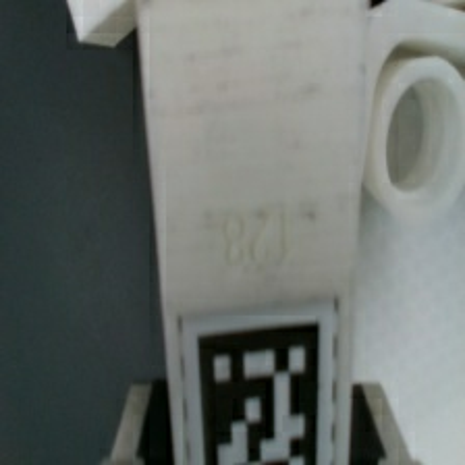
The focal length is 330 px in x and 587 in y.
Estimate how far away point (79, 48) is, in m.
0.140
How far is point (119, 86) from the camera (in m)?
0.142
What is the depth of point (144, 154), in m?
0.146
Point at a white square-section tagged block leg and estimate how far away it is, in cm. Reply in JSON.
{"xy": [258, 387], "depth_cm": 7.3}
